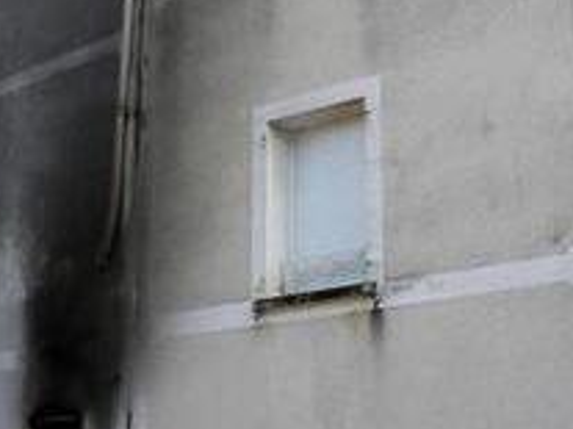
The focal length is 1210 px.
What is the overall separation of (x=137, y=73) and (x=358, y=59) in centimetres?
302

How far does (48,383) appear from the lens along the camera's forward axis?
1290cm

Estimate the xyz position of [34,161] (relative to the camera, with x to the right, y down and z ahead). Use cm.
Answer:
(-285, -60, 1398)

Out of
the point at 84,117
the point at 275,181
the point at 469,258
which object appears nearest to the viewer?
the point at 469,258

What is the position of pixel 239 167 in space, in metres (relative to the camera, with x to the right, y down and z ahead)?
(-0.44, -0.45, 11.64)

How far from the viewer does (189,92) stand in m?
12.3

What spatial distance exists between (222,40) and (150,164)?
1484 mm

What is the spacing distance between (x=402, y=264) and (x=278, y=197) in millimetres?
1772

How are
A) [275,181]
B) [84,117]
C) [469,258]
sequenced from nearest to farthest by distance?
[469,258], [275,181], [84,117]

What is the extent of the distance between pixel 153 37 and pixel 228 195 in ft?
7.50

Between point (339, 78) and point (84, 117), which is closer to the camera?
point (339, 78)

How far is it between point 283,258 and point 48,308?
3.21m

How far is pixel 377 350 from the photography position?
1013cm

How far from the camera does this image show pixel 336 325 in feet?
34.3

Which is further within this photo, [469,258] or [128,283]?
[128,283]

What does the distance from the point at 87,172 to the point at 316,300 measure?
3752 mm

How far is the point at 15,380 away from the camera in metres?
13.3

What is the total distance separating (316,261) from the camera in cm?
1107

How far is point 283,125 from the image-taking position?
11530mm

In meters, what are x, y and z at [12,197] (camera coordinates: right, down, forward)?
(-3.13, -0.19, 14.10)

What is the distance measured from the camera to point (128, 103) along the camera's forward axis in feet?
42.1

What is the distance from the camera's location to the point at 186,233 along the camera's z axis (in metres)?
12.0
